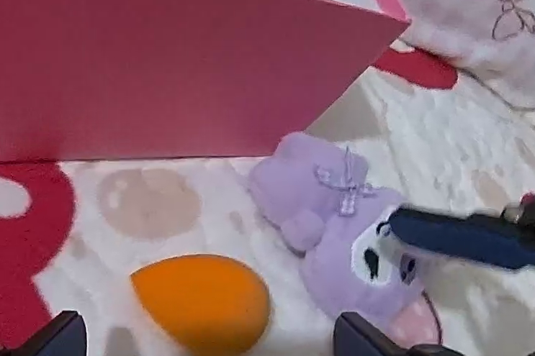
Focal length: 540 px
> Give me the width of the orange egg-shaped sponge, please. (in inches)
1.8 inches.
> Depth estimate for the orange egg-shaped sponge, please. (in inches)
7.6 inches.
